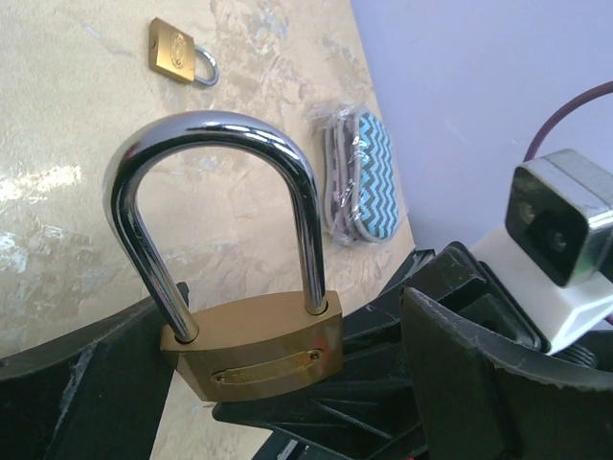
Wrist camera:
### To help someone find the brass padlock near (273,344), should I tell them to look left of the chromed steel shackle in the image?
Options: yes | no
no

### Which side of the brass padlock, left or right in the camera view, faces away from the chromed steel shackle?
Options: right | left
right

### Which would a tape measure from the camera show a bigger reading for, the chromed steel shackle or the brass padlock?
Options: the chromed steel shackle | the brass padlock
the brass padlock

